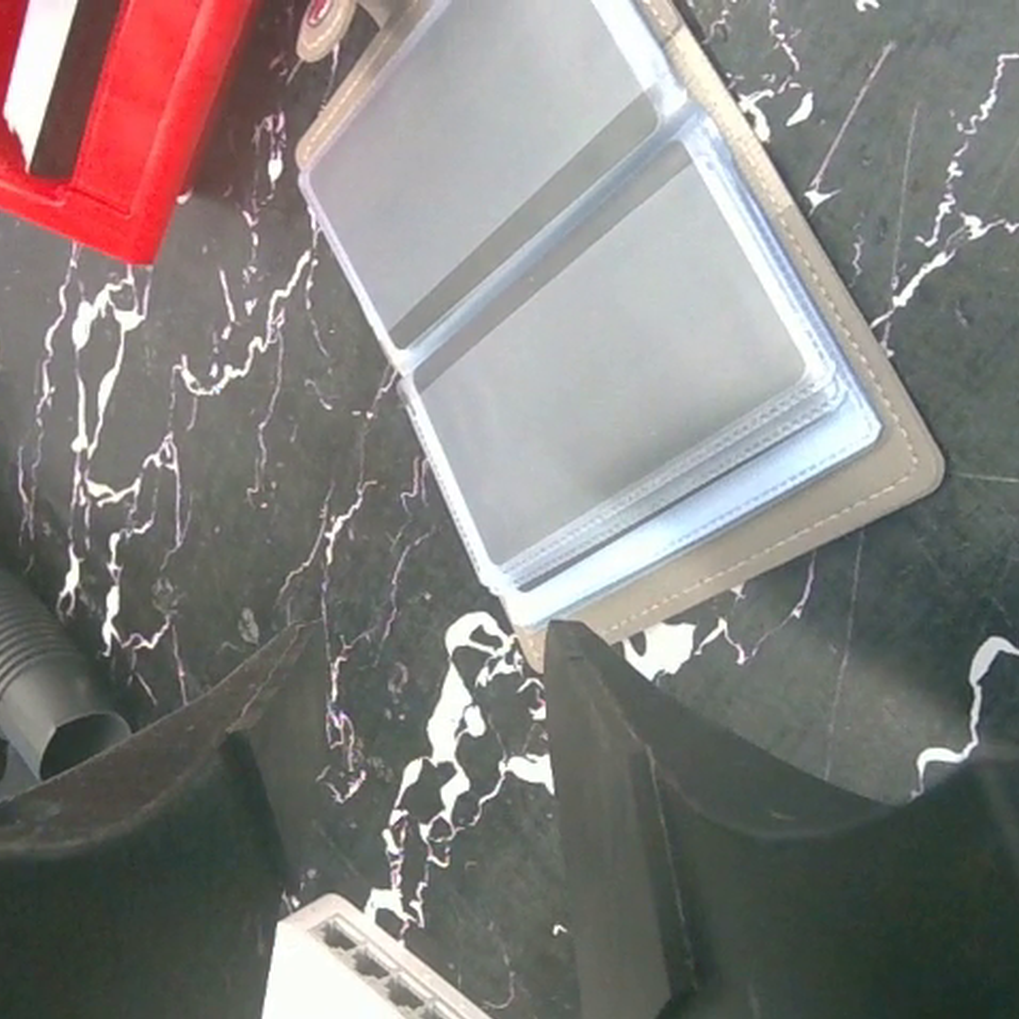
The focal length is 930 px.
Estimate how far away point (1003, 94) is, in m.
0.149
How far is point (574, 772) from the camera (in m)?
0.106
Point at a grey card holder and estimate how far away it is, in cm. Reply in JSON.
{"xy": [666, 416], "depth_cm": 18.4}
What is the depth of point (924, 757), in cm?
17.4
